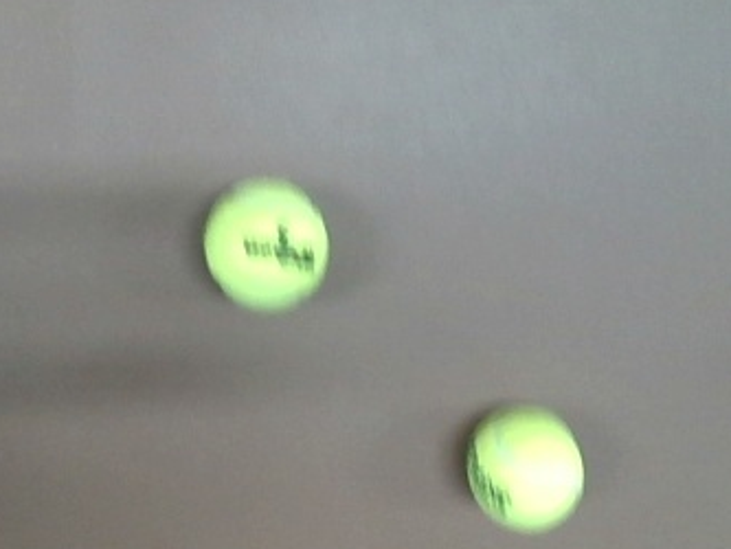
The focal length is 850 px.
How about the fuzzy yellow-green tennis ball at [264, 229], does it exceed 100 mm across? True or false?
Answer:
false
